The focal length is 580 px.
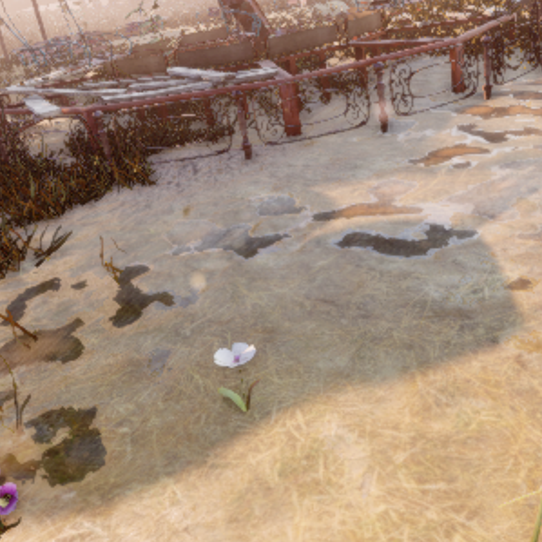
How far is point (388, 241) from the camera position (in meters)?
4.92

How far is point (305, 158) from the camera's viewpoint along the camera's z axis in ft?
24.9

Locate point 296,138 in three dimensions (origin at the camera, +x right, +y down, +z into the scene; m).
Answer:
(0.39, -2.00, 8.49)

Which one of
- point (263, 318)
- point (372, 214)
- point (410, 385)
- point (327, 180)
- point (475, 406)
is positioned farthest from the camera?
point (327, 180)

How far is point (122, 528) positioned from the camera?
2.77 meters

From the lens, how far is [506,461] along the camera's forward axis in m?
2.73

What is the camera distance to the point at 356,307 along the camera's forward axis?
4068mm

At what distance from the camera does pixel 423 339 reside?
3.63m

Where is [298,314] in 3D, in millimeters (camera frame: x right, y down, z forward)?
(195, 286, 4138)

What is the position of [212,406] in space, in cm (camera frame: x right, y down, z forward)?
(-33, 75, 341)

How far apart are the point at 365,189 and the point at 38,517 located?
437 cm

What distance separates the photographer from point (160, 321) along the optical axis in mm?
4382

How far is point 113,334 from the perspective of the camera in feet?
14.3

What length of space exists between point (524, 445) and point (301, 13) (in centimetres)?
2510

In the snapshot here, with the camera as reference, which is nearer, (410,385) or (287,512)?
(287,512)

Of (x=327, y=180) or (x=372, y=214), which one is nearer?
(x=372, y=214)

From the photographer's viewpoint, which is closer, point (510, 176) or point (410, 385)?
point (410, 385)

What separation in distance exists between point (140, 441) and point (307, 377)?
99cm

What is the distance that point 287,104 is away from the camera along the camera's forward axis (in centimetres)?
846

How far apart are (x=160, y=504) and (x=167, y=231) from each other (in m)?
3.55

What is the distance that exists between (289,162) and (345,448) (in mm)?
5155

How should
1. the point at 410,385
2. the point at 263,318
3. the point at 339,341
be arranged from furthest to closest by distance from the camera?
the point at 263,318 → the point at 339,341 → the point at 410,385

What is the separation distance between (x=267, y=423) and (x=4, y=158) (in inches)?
295
